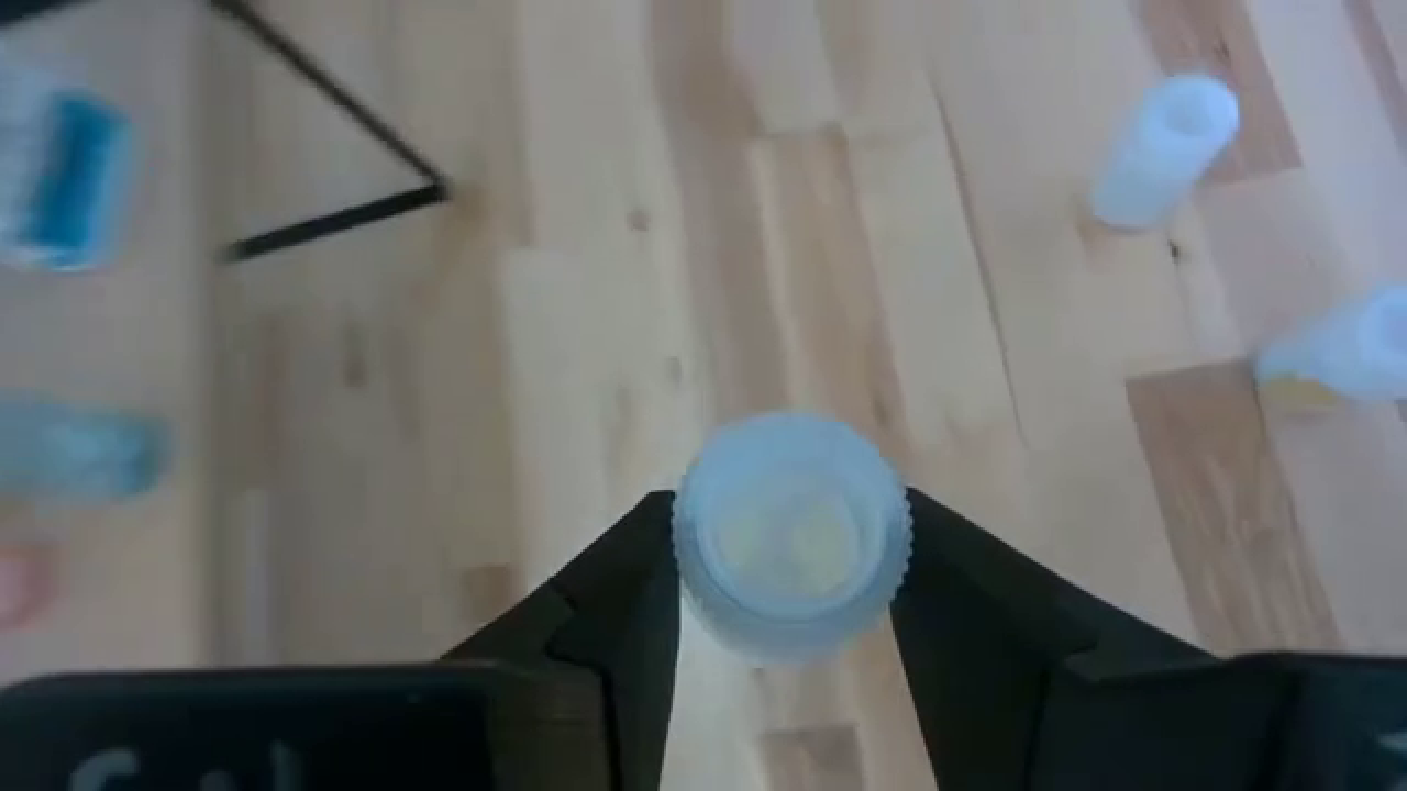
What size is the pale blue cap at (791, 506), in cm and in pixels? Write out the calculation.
Real size ≈ 3.1 cm
Opposite edges: (791, 414), (791, 660)
Apparent size = 660 − 414 = 246 px
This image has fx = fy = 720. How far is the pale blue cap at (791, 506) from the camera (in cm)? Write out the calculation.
Distance = focal length × real size / apparent size = 720 × 3.1 / 246 = 9.1 cm
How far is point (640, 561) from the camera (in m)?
0.081
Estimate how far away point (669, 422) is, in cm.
31.8
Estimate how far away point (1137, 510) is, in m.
0.276
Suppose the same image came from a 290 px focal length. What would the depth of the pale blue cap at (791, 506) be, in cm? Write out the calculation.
Distance = focal length × real size / apparent size = 290 × 3.1 / 246 = 3.7 cm
